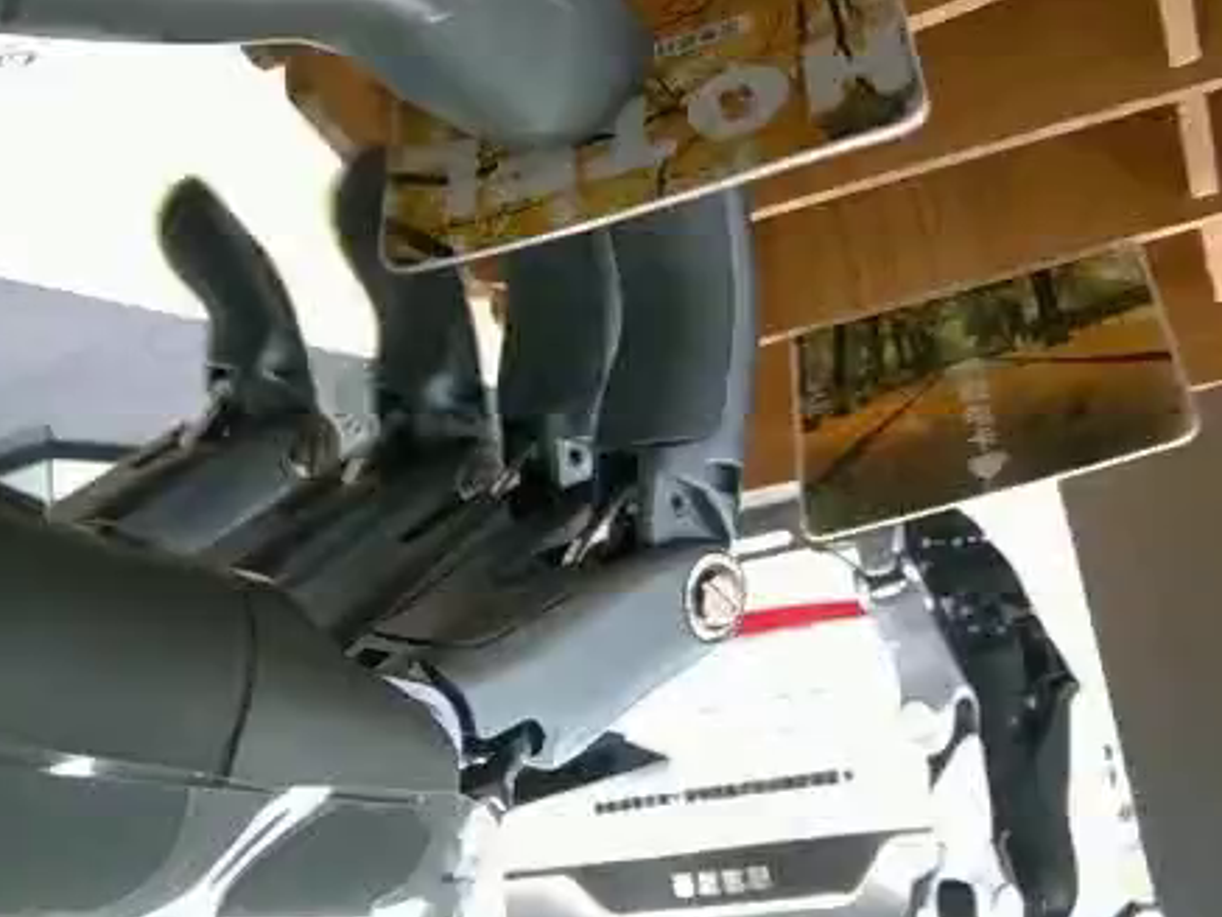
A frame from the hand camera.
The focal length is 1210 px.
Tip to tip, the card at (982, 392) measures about 0.054m.
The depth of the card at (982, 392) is 0.174m.
